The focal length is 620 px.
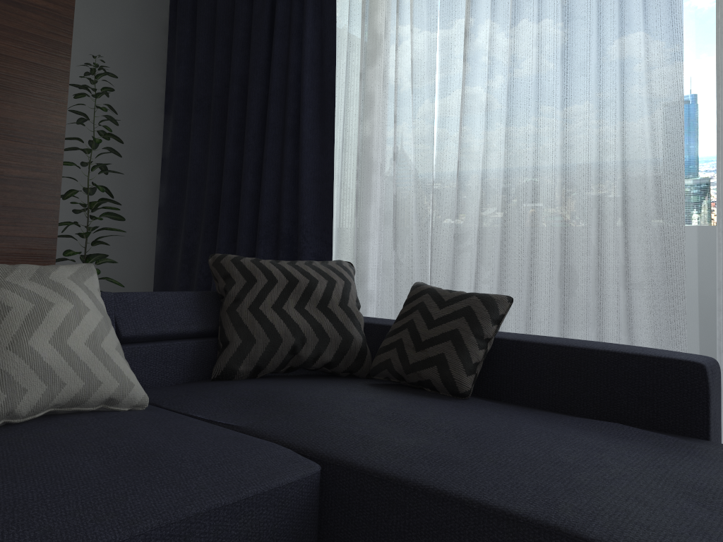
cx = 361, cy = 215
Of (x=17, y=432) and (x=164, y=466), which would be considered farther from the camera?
(x=17, y=432)

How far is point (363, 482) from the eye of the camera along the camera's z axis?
1.31 metres

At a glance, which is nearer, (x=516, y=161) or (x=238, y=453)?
(x=238, y=453)

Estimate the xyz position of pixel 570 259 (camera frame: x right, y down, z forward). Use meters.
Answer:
(0.86, 0.18, 2.55)

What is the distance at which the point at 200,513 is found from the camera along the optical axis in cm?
108

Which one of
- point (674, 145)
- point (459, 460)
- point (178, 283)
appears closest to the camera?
point (459, 460)

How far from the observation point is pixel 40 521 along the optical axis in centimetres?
98

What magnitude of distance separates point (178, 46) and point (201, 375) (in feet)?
9.32

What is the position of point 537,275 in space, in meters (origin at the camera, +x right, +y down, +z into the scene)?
(0.75, 0.26, 2.66)

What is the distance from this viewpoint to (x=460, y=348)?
1.96m

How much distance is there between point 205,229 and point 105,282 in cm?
76

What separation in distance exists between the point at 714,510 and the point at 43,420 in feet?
4.74

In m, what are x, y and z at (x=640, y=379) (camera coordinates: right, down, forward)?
(0.79, 0.47, 1.77)

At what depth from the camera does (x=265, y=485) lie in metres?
1.21

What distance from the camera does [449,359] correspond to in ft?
6.38

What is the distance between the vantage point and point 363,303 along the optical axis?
10.6 feet

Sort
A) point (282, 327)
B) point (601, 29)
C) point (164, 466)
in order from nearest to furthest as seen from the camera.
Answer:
point (164, 466), point (282, 327), point (601, 29)

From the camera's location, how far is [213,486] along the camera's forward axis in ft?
3.85

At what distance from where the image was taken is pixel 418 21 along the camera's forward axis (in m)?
3.18

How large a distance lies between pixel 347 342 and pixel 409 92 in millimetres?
1488

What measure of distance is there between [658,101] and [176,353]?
2013 millimetres

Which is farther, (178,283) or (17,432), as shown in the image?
(178,283)

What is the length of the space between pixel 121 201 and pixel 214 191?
68 centimetres
